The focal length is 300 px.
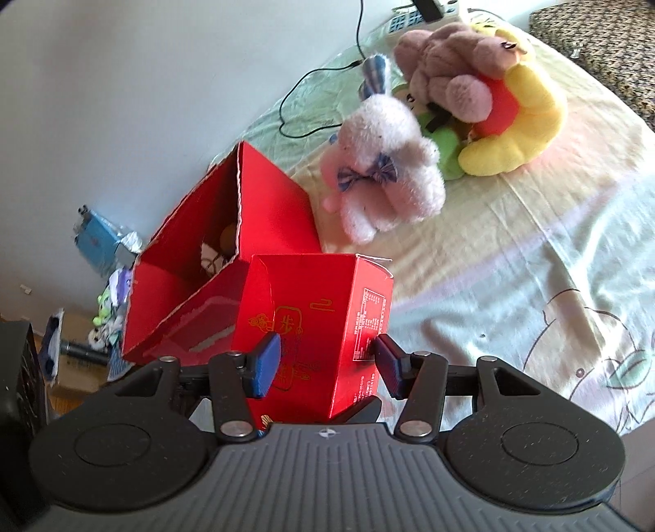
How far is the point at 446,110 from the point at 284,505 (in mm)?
302

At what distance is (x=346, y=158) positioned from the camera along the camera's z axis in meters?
0.26

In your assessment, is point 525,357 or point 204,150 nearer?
point 525,357

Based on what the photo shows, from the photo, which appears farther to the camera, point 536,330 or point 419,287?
point 419,287

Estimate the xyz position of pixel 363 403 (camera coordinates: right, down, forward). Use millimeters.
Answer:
(16, 66, 135)

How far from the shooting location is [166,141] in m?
0.70

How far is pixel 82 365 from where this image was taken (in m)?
0.91

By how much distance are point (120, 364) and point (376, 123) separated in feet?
3.18

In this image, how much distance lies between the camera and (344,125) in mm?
246

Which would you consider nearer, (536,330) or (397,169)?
(536,330)

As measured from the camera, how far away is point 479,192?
0.27m

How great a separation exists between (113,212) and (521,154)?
44.04 inches

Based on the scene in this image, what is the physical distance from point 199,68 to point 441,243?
0.67 metres

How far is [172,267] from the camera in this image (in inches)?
19.31

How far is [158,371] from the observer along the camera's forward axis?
0.247ft

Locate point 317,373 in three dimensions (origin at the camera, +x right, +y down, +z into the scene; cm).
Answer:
(-0.6, 4.7, 12.6)

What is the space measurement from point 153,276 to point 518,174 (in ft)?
1.78

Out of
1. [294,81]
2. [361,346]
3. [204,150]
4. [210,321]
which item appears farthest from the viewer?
[204,150]

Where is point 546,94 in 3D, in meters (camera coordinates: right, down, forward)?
(0.163, -0.128, 0.160)

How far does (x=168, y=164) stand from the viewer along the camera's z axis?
2.516 feet

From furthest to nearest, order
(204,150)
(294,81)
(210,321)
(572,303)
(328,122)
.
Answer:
(204,150), (294,81), (328,122), (210,321), (572,303)

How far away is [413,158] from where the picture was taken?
0.23 m

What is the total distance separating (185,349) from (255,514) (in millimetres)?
355
